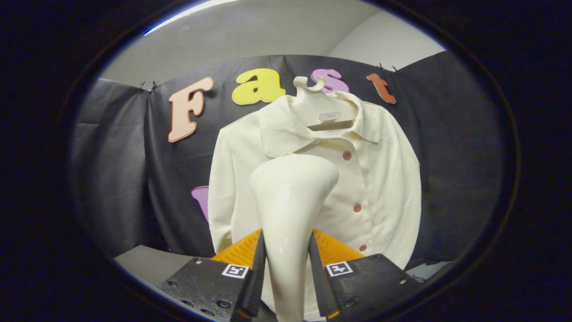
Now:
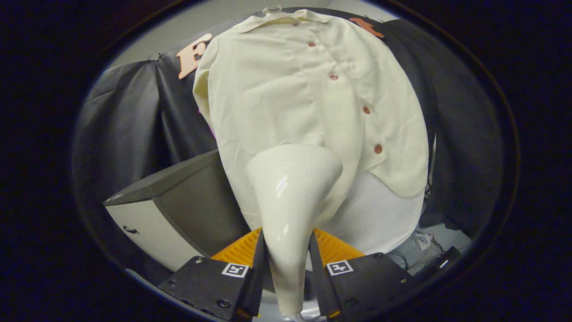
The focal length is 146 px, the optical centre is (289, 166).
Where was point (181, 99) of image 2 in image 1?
[173, 167]
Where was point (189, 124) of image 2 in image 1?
[182, 200]
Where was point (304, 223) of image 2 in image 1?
moved
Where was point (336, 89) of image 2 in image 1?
hidden
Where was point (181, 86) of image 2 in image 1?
[171, 150]
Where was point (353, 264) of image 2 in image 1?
on the gripper
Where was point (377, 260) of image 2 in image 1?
on the gripper
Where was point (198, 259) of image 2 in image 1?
on the gripper
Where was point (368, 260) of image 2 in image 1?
on the gripper
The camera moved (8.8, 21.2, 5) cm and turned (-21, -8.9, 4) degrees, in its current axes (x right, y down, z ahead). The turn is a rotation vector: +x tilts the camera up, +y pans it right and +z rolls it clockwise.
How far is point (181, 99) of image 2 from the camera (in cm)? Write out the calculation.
Match in image 1: (173, 167)
Lens distortion: too large to triangulate
Depth ≈ 46.9 cm
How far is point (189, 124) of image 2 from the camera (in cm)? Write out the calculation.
Match in image 1: (182, 200)
Lens distortion: too large to triangulate
Depth ≈ 52.7 cm
